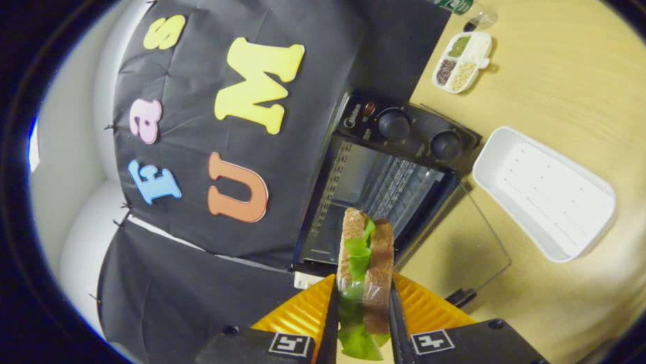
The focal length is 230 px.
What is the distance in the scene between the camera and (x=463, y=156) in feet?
0.78

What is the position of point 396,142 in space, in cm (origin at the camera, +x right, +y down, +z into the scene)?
(8.0, -5.0, 23.3)

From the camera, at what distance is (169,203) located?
92.1 cm

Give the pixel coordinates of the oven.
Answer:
(386,184)

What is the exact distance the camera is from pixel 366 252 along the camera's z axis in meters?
0.12

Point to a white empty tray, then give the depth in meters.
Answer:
(545,191), 0.129 meters

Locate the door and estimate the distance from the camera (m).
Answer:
[462,246], 0.234 m

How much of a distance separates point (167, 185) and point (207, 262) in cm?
47.1

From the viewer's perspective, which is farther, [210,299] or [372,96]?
[210,299]

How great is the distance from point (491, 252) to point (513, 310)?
3.29 inches

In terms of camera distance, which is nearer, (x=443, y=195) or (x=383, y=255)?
(x=383, y=255)

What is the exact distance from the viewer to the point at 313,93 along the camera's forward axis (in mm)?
662

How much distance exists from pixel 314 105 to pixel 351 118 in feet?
1.66

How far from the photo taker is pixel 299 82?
25.55 inches

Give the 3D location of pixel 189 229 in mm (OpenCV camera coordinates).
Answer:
(-676, 260, 952)

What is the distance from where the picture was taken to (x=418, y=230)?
0.30 m

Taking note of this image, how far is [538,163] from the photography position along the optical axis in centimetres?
14.1

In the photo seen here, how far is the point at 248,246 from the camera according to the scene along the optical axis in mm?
966

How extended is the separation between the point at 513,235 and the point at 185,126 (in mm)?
1037

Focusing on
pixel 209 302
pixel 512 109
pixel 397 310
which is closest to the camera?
pixel 397 310
